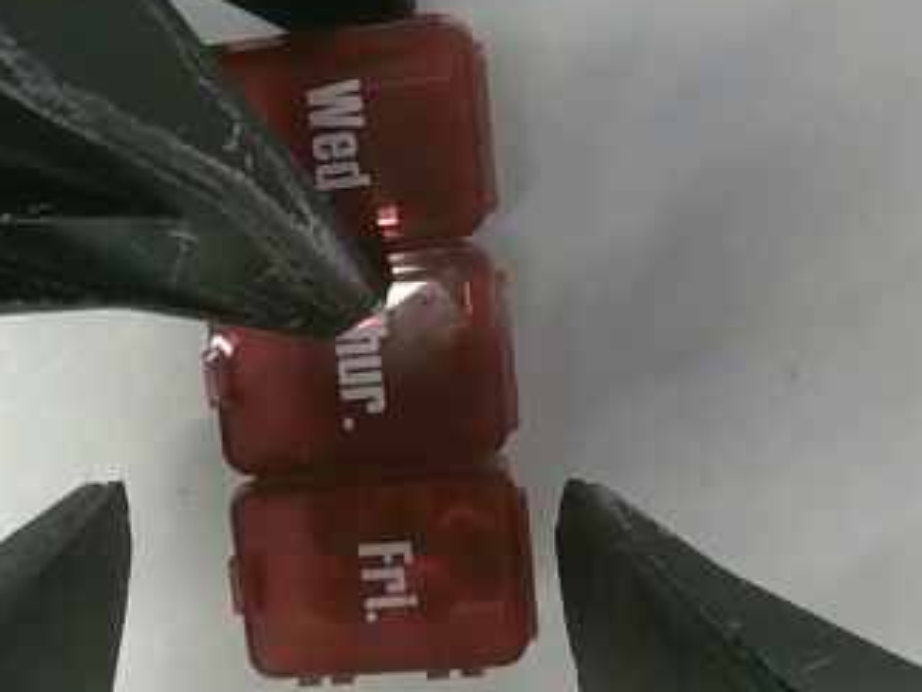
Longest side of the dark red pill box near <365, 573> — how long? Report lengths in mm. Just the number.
40
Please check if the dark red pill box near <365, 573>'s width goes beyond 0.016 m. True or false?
True
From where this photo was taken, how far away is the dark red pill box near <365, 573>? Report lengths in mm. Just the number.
150
